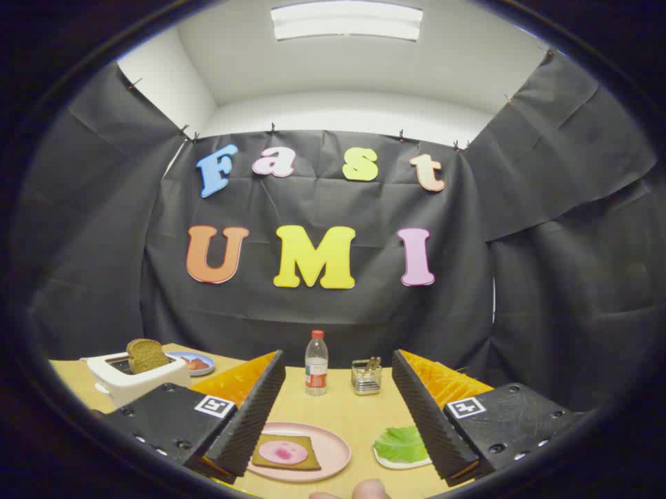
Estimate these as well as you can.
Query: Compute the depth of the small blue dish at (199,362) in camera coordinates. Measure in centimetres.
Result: 58.7 centimeters
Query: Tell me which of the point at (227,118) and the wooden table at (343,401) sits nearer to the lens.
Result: The wooden table at (343,401)
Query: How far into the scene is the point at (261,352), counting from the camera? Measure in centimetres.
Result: 85.1 centimeters
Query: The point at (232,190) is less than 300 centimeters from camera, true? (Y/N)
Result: Y
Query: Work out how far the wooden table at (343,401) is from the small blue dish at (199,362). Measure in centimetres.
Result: 52.1 centimeters
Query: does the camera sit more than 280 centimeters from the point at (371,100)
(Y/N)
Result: N
